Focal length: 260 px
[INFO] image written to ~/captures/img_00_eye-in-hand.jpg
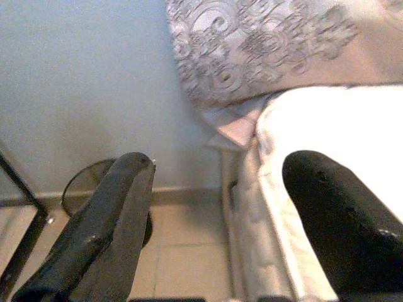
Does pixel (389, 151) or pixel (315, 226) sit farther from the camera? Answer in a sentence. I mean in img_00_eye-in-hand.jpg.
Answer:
Pixel (389, 151) is further away.
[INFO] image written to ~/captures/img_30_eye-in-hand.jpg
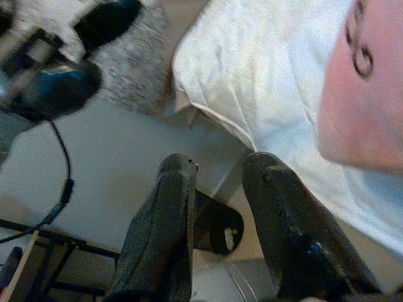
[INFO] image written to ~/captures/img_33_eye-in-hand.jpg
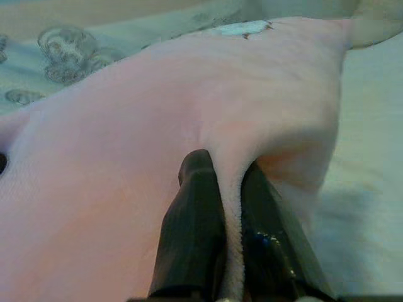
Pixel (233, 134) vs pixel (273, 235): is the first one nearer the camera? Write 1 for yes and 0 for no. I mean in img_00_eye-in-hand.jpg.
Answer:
0
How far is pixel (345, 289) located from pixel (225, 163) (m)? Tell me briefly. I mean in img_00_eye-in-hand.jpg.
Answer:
~0.625 m
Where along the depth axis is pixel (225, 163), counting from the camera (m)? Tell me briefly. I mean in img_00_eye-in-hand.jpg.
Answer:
0.696 m or so.
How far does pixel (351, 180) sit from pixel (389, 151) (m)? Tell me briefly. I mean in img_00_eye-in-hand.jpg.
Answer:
Straight line: 0.271 m.
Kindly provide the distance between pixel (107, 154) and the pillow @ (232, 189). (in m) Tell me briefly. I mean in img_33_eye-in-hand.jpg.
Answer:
About 0.071 m apart.
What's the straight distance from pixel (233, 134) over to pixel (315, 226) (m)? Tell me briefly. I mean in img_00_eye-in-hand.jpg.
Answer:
0.389 m
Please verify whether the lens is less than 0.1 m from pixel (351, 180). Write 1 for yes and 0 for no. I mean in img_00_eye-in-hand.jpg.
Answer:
1
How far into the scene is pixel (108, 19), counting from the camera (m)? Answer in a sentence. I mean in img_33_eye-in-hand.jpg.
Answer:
Its depth is about 0.567 m.
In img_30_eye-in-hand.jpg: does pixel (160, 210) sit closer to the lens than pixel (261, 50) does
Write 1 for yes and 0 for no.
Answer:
1
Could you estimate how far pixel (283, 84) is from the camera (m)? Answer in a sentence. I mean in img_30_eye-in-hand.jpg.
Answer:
It's roughly 0.277 m from the lens.
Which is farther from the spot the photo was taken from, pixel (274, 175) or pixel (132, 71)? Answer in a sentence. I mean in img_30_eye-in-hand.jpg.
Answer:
My answer is pixel (132, 71).
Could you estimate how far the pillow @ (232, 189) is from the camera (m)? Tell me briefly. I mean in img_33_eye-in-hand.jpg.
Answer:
Looks like 0.067 m.
